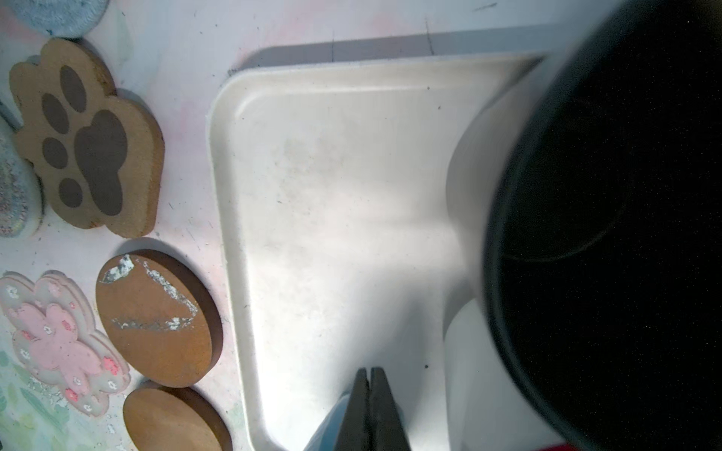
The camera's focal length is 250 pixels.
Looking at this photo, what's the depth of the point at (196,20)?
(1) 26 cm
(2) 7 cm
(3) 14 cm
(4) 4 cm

3

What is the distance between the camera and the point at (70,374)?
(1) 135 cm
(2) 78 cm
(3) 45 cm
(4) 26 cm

4

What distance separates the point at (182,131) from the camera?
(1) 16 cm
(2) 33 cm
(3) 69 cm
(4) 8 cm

1

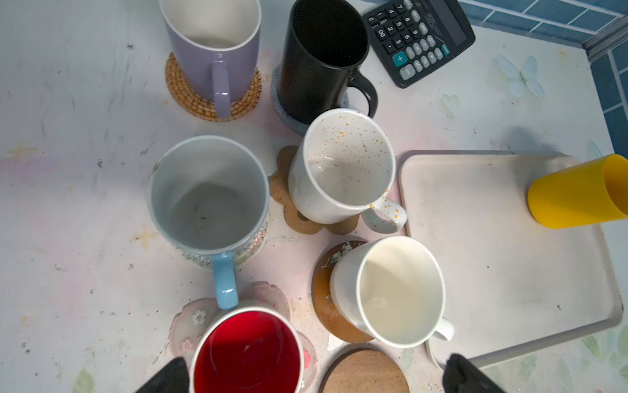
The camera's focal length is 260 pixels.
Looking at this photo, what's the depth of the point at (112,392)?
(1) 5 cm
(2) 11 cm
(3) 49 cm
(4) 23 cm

4

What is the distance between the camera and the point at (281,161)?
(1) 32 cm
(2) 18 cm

1

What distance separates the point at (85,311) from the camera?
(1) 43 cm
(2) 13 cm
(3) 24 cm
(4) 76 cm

3

